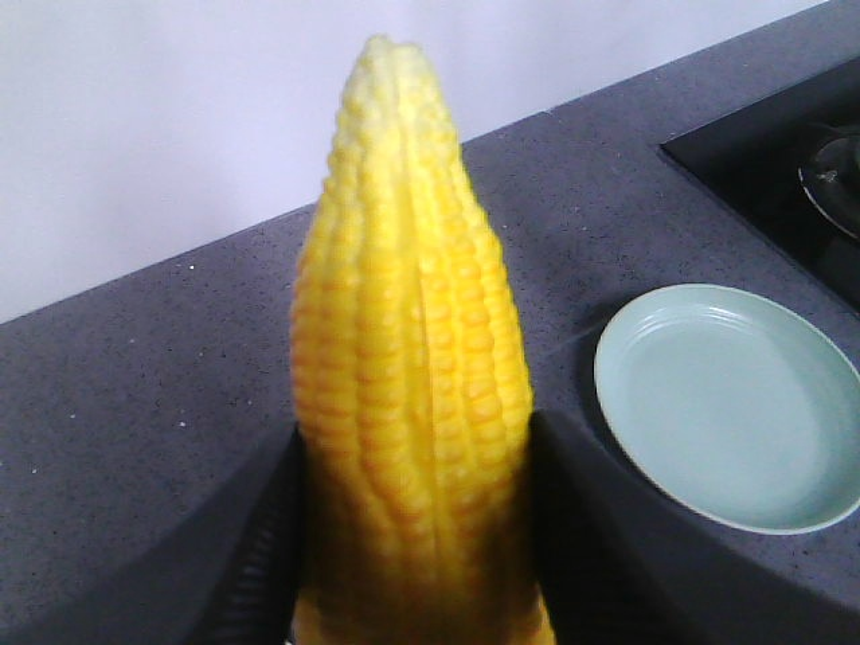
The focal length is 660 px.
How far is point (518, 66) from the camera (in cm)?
63.1
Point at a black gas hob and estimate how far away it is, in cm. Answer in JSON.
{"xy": [781, 157], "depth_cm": 66.0}
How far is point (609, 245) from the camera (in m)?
0.587
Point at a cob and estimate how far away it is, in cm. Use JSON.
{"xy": [410, 372], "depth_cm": 9.7}
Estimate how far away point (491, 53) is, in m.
0.599
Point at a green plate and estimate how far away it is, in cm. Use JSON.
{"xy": [730, 399], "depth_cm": 48.9}
